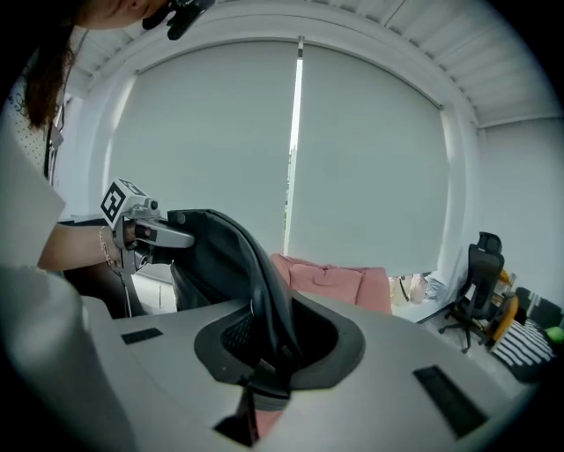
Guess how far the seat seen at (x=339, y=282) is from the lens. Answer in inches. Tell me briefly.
Close to 23.6 inches.

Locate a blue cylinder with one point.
I can't tell, because I don't see any blue cylinder.

